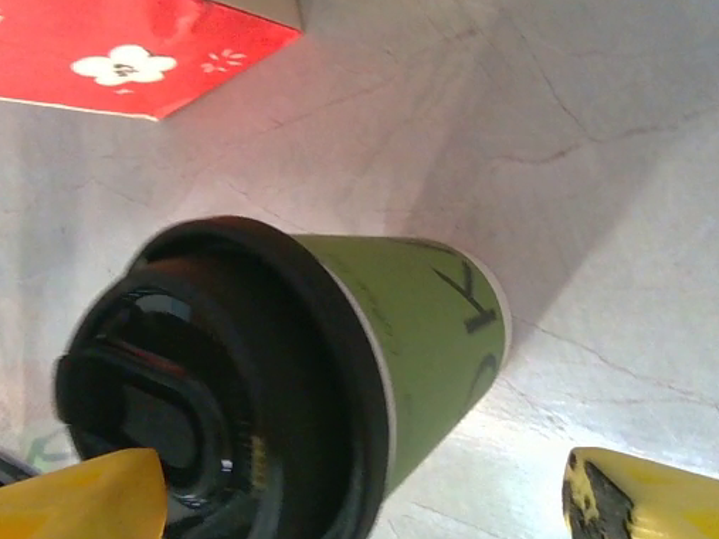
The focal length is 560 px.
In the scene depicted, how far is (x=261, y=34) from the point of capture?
22.9cm

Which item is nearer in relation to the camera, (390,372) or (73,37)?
(390,372)

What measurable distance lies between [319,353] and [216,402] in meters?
0.022

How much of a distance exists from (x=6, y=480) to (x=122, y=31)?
43.5 cm

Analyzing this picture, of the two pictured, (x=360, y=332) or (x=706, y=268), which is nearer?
(x=360, y=332)

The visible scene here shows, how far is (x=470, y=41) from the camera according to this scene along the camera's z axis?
19.6 centimetres

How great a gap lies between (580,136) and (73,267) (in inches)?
13.39

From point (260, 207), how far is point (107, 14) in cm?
10.6

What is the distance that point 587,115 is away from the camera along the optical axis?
17.7 cm

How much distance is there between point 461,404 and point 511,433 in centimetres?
6.0

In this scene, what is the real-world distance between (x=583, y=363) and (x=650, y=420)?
0.085 feet

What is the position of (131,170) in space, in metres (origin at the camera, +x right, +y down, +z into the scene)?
(-0.135, -0.058, 0.326)

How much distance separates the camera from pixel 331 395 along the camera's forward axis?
0.108 metres

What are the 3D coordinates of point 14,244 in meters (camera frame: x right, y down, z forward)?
(-0.271, -0.019, 0.431)

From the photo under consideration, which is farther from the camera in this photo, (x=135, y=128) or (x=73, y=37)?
(x=135, y=128)

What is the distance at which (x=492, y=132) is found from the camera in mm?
195

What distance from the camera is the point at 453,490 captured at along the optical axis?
0.223 metres

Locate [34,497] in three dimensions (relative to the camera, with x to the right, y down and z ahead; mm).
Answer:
(-43, 30, 73)

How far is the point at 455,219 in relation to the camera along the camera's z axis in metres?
0.208

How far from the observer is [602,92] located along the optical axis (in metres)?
0.173

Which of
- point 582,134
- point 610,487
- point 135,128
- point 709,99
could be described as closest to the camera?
point 610,487

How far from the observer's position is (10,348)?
1.510 ft

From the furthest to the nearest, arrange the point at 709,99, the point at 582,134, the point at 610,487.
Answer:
the point at 582,134 > the point at 709,99 > the point at 610,487
